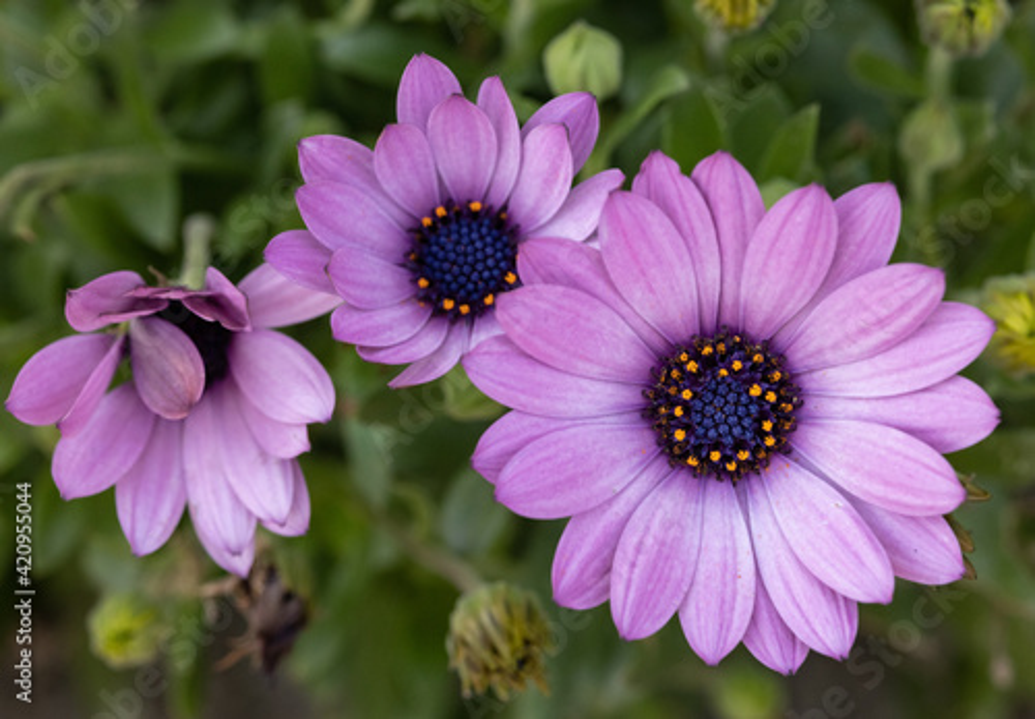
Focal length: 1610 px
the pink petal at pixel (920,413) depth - 6.3 in.
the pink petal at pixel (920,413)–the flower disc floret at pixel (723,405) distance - 0.9 in.
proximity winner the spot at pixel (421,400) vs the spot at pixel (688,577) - The spot at pixel (688,577).
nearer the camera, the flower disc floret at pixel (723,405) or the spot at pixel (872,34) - The flower disc floret at pixel (723,405).
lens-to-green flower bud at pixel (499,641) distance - 7.1 in.
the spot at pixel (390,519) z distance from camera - 8.9 in.
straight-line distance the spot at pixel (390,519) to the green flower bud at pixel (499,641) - 2.0 in.
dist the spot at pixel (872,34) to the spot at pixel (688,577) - 4.1 in.
